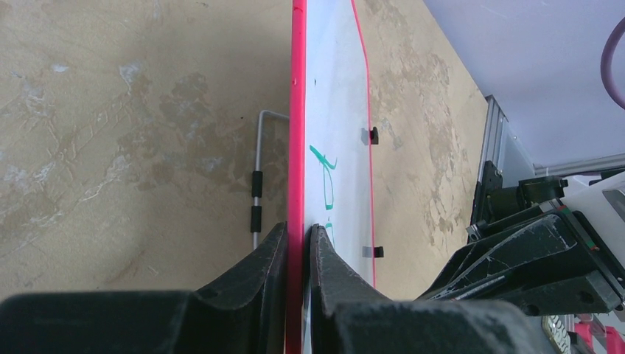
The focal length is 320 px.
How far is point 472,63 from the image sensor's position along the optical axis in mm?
740

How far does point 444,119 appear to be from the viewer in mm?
616

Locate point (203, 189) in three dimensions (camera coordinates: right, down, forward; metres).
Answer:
(-0.104, 0.009, 0.289)

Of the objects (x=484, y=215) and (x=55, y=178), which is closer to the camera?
(x=55, y=178)

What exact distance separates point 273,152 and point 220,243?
0.366ft

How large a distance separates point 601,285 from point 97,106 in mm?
366

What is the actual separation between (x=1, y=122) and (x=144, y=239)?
0.12 metres

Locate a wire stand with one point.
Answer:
(256, 200)

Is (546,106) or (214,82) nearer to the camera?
(214,82)

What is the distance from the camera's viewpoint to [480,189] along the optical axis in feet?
2.15

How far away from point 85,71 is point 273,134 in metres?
0.17

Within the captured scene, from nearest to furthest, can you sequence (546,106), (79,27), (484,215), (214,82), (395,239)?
1. (79,27)
2. (214,82)
3. (395,239)
4. (484,215)
5. (546,106)

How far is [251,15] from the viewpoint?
0.36 metres

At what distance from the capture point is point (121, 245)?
24.0 centimetres

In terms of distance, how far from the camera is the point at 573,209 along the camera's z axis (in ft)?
0.68

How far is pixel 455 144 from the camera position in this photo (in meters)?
0.63

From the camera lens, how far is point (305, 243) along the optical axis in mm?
131

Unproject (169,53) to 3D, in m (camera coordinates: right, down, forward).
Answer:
(-0.137, -0.117, 0.290)
